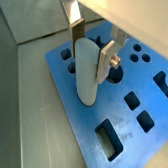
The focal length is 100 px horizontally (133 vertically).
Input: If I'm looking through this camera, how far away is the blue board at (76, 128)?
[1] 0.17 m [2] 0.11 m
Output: [1] 0.17 m
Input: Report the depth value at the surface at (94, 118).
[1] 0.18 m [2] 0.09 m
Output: [1] 0.18 m
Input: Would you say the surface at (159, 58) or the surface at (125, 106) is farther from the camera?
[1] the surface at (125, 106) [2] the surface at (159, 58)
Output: [2] the surface at (159, 58)
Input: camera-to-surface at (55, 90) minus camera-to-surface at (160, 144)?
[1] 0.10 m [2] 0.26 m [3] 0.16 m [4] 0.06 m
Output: [1] 0.10 m
